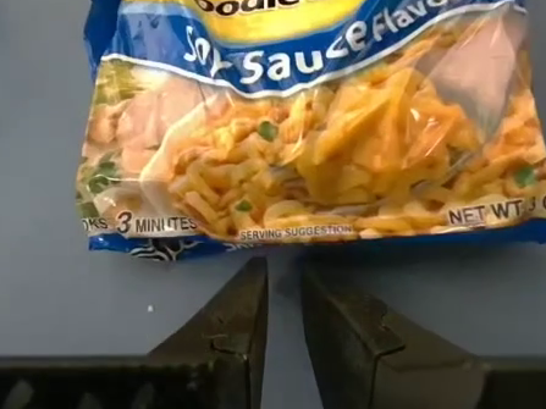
How big is the depth gap between the point at (316, 204) and the point at (470, 393)? Tell me briefly. Approximately 0.053m.
Tell me the distance between the camera and the point at (20, 70). Tell me briefly. About 0.154m.
what's the real distance the point at (316, 204) to the point at (20, 70)
Tell me briefly. Straight line: 0.141m.
What's the camera's distance to the point at (243, 128)? Tell me briefly. Approximately 0.093m.
What distance separates the point at (470, 393) from the point at (243, 128)? Tell me briefly. Estimated: 0.070m.
